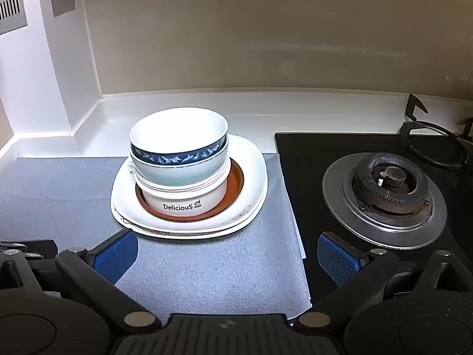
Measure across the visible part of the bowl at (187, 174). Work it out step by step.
True span ≈ 10.6 cm
Opposite edges: (137, 171), (226, 159)
Apparent span = √((226 − 137)² + (171 − 159)²) = 90 px
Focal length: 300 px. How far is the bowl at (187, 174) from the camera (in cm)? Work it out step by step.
Depth = focal length × true span ÷ apparent span = 300 × 10.6 ÷ 90 = 35.3 cm
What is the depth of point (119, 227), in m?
0.383
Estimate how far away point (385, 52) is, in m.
0.550
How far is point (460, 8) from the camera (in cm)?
45.6
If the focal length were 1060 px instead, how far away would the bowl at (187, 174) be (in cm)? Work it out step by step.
Depth = focal length × true span ÷ apparent span = 1060 × 10.6 ÷ 90 = 124.8 cm
